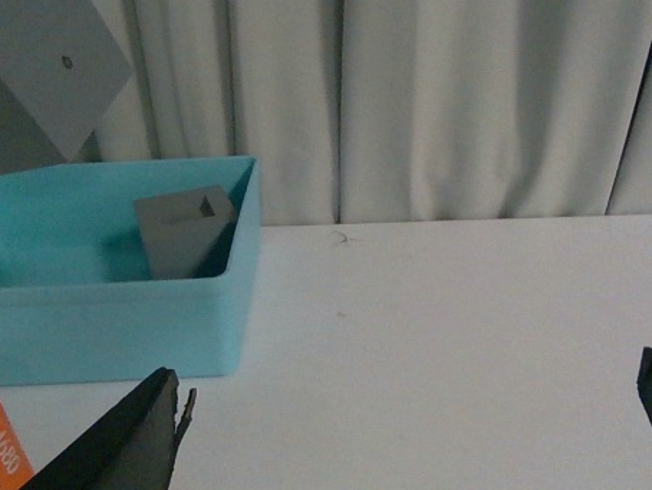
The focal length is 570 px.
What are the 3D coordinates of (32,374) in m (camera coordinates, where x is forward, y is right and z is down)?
(0.467, -0.238, 0.105)

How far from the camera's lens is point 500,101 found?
0.616m

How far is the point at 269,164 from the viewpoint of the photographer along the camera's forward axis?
648 mm

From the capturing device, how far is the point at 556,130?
62.0 centimetres

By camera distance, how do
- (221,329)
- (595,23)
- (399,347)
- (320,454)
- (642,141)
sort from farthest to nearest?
(642,141)
(595,23)
(399,347)
(221,329)
(320,454)

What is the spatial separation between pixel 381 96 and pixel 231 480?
394 mm

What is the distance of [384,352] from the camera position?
498mm

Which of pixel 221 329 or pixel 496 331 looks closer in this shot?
pixel 221 329

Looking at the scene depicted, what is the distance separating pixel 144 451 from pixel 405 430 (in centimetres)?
36.5

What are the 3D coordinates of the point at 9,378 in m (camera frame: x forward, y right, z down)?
(0.468, -0.258, 0.109)

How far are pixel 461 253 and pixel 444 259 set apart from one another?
2.4 centimetres

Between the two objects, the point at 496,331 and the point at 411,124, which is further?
the point at 411,124

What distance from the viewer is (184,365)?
1.523 ft

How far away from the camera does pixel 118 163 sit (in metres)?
0.619

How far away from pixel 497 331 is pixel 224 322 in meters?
0.247

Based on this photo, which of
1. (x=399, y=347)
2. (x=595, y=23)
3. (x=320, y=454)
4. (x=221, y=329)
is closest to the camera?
(x=320, y=454)

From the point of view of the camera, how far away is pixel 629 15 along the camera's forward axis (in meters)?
0.541

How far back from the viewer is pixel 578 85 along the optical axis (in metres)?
0.589

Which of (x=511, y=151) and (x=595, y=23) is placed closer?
(x=595, y=23)

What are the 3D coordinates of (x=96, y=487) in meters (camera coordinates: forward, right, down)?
(0.073, -0.029, 0.031)

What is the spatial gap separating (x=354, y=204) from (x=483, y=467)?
0.362 metres

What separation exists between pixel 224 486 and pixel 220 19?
42.7cm

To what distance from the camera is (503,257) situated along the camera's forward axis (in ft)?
2.028
